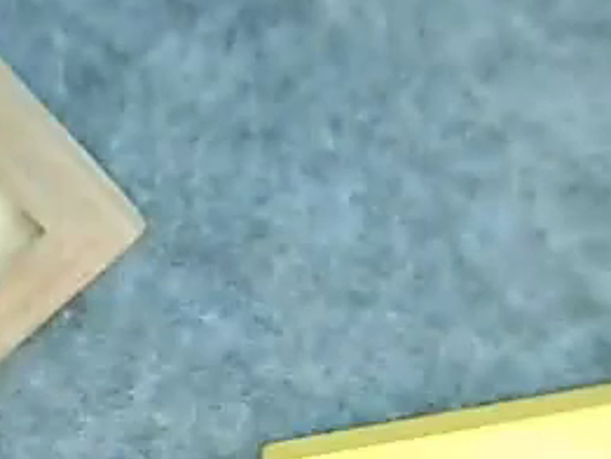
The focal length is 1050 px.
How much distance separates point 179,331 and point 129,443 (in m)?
0.023

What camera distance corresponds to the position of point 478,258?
0.168 m

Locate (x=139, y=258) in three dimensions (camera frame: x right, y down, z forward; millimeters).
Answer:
(-26, 5, 168)

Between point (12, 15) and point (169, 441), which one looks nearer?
point (12, 15)

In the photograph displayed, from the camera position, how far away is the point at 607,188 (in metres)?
0.165

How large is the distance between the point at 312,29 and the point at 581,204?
50mm

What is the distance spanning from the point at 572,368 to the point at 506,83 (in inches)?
1.93

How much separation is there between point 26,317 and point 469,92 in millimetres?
76

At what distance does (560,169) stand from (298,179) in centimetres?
4.0

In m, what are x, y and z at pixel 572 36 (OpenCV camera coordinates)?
(0.039, -0.028, 0.158)

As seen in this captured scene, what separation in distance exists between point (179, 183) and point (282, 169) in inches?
0.63

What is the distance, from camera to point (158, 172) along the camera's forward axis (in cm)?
16.4

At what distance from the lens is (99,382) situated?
0.569ft

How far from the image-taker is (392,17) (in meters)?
0.157

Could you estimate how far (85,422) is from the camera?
0.176m

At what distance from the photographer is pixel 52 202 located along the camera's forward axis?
15.7cm

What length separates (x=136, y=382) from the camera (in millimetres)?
174

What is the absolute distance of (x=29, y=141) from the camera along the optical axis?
6.06 inches

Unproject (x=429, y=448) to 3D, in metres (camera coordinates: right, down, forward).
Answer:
(0.020, 0.035, 0.169)
